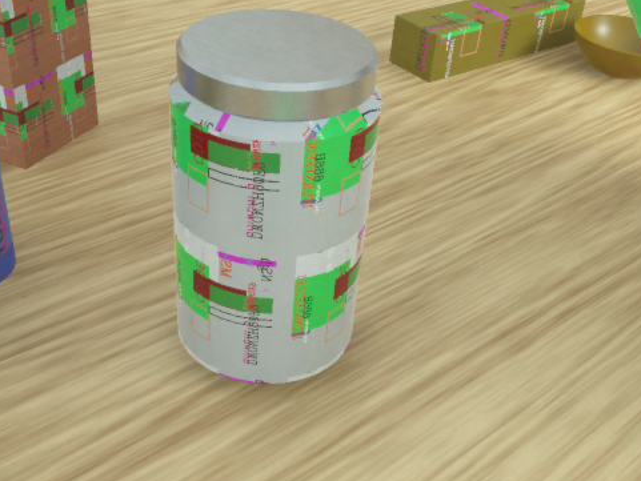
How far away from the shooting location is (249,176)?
0.299 m

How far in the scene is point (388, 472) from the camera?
332 mm

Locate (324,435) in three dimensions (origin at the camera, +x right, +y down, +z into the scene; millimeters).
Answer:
(2, 83, 345)

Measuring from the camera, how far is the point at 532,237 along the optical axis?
1.584 feet

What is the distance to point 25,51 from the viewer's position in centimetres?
47.1

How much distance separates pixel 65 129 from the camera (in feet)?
1.725

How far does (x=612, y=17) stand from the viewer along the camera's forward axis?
0.730 metres

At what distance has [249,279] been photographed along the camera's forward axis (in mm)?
326

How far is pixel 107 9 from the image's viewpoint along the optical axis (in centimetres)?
73.5

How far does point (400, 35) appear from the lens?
2.182ft
